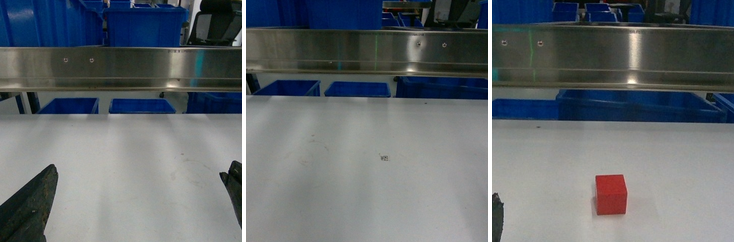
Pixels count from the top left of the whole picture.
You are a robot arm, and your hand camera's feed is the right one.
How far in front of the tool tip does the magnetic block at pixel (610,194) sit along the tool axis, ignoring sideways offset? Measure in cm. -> approximately 19.4 cm
